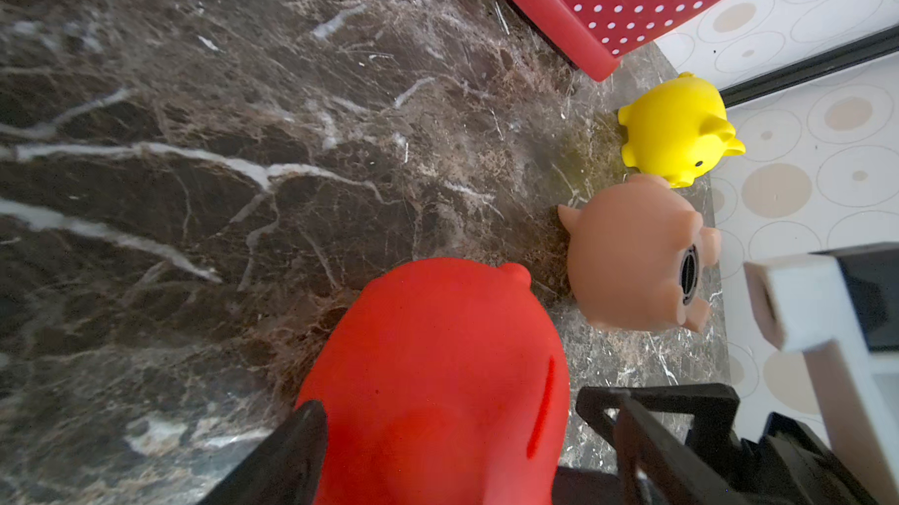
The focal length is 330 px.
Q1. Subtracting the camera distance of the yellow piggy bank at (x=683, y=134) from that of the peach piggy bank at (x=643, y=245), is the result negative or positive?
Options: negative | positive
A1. negative

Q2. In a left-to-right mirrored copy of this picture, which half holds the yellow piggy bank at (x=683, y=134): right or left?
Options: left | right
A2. left

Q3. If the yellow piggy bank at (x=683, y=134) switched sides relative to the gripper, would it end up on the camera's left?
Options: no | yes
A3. yes

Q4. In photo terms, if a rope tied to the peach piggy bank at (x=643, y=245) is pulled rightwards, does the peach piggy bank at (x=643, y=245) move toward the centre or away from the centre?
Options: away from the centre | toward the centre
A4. away from the centre

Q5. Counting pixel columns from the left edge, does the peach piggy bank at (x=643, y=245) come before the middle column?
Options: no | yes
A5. no

